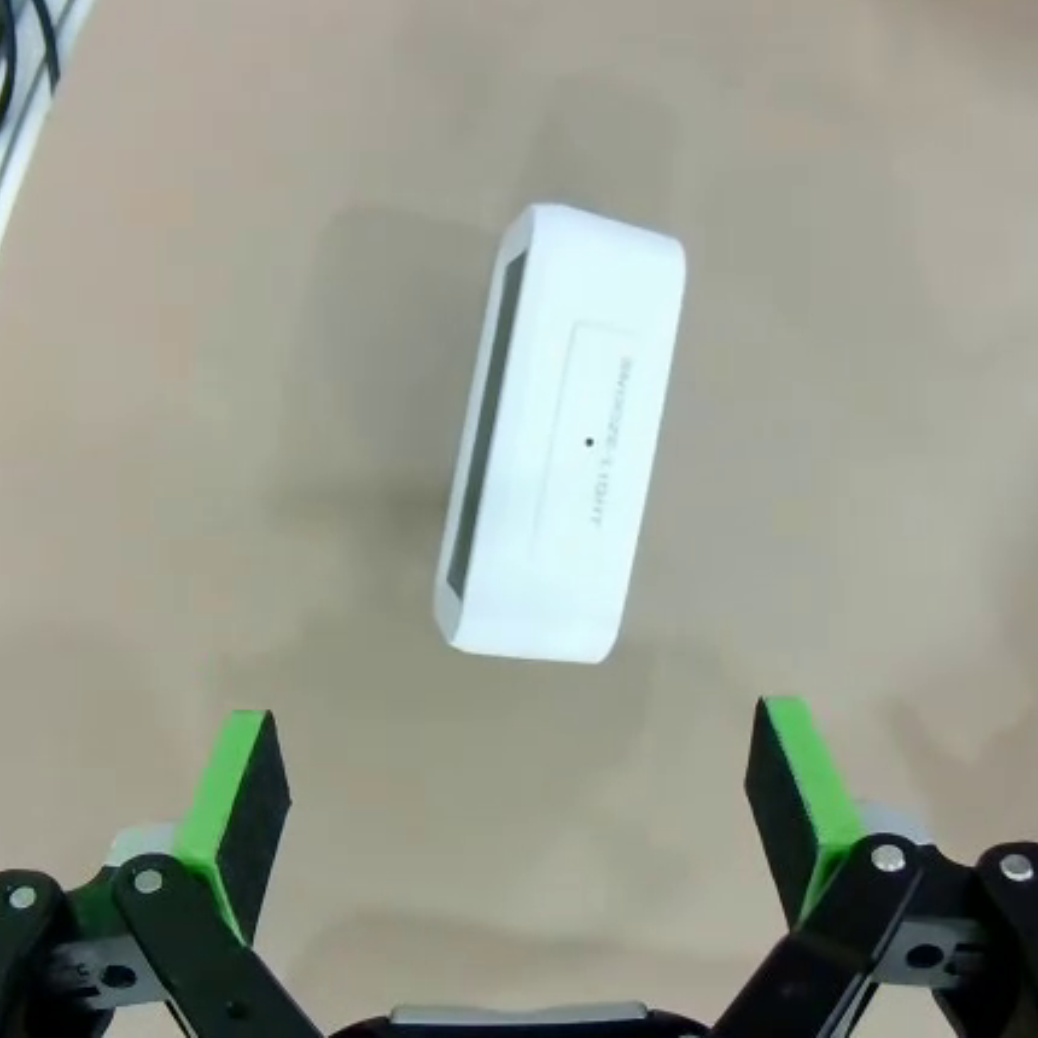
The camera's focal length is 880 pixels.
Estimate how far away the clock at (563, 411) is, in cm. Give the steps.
Actual size ≈ 13.0 cm
Endpoints: (518, 657), (600, 218)
Size in pixels = √((600 − 518)² + (657 − 218)²) = 447 px
Depth = focal length × actual size / size in pixels = 880 × 13.0 / 447 = 25.6 cm
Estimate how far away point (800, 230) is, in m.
0.33
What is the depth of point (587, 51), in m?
0.31
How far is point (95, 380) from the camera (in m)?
0.29
